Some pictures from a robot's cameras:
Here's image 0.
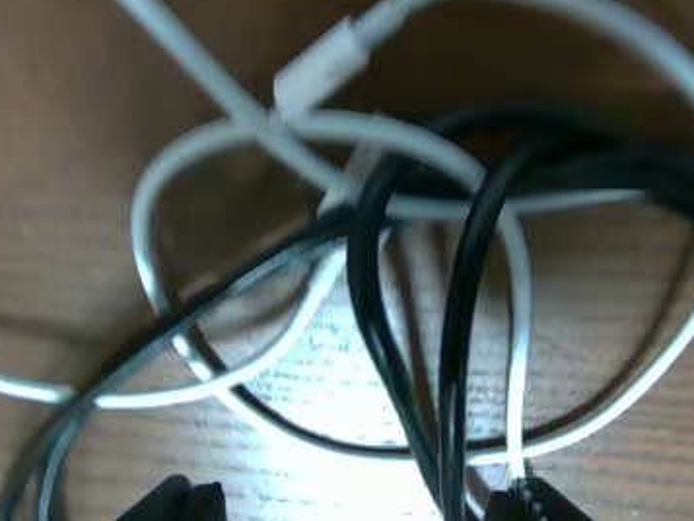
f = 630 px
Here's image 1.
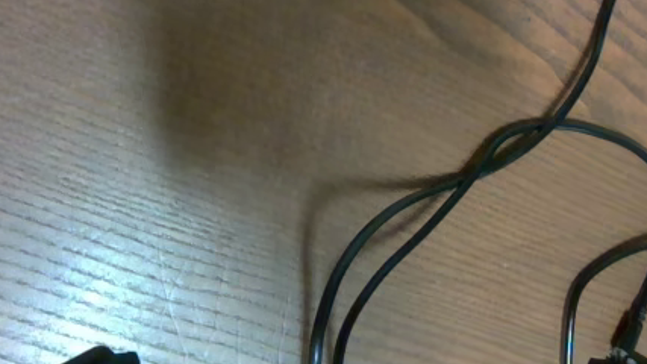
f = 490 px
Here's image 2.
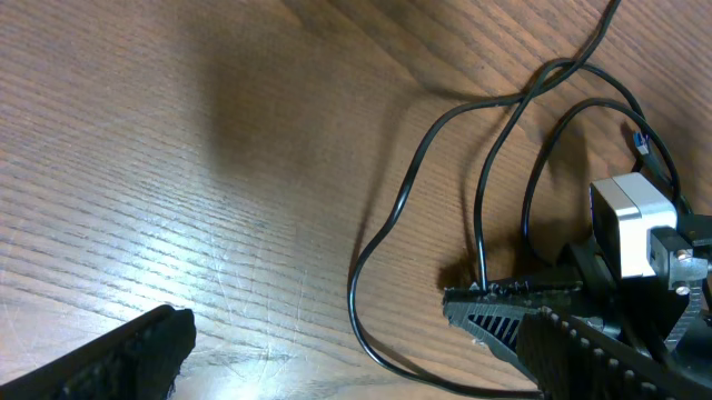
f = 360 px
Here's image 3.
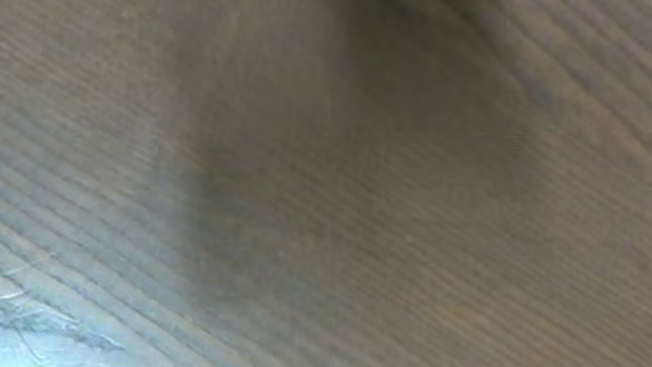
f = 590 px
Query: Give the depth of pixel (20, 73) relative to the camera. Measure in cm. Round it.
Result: 23 cm
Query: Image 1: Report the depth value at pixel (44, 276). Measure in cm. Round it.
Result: 19 cm
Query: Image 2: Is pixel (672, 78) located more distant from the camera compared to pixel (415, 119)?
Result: yes
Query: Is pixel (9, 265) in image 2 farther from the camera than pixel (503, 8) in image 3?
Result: no
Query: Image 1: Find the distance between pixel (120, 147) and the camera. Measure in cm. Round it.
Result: 19 cm
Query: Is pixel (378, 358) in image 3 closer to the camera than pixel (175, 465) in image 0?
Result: no
